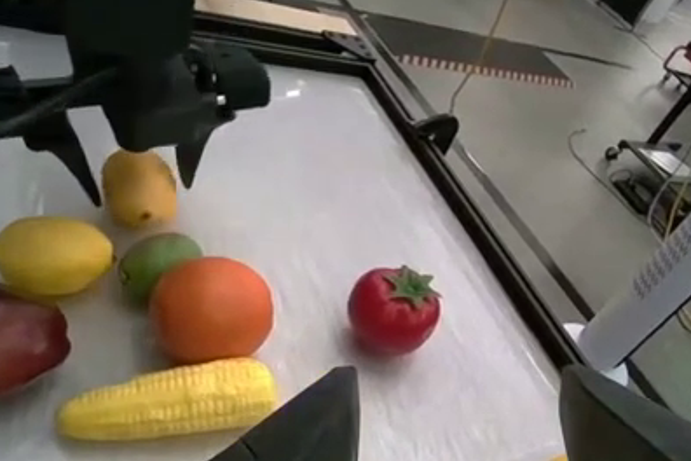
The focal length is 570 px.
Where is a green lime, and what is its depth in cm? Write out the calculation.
Location: (157, 264)
Edge pixels: (123, 289), (183, 236)
Span in the image = √((183 - 123)² + (289 - 236)²) = 80 px
Physical span ≈ 5.4 cm
Distance from the camera = focal length × physical span / span in the image = 570 × 5.4 / 80 = 38.5 cm
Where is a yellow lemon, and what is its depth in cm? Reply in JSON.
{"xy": [47, 255], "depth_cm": 34.7}
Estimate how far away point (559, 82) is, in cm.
387.3
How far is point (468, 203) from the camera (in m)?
0.651
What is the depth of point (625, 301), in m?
1.753
